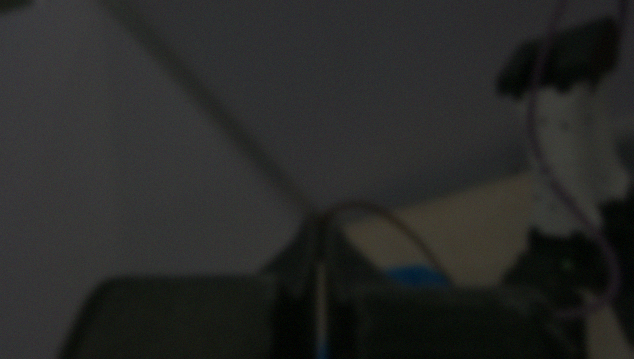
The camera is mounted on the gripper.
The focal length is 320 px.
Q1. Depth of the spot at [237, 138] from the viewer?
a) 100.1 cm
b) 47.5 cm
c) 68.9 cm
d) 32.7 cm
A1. a

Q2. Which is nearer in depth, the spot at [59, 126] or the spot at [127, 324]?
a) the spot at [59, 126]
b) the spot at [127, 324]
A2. b

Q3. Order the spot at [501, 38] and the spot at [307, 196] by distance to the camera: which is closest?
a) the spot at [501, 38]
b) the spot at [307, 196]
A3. a

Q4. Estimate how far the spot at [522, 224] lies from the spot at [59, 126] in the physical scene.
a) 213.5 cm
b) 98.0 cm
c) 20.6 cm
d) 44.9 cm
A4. b

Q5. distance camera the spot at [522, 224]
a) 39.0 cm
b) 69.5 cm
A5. b

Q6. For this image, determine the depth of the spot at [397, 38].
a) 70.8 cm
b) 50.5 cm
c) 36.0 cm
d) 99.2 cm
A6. a

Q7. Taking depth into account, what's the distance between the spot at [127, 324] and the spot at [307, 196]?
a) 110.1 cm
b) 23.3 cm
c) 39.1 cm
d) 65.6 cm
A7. a

